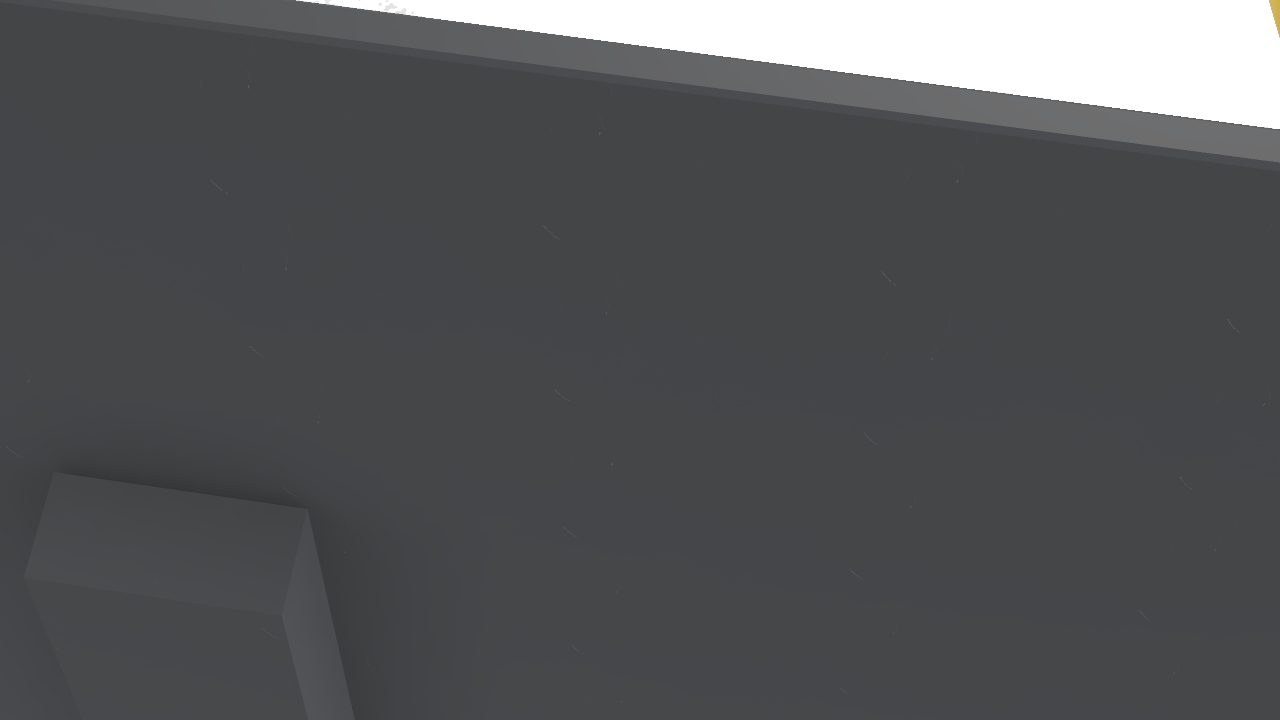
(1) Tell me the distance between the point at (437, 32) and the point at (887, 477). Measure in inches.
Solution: Approx. 5.9 inches.
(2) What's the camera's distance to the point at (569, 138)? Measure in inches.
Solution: Approx. 21.1 inches.
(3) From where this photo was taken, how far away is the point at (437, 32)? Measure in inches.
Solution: Approx. 20.6 inches.
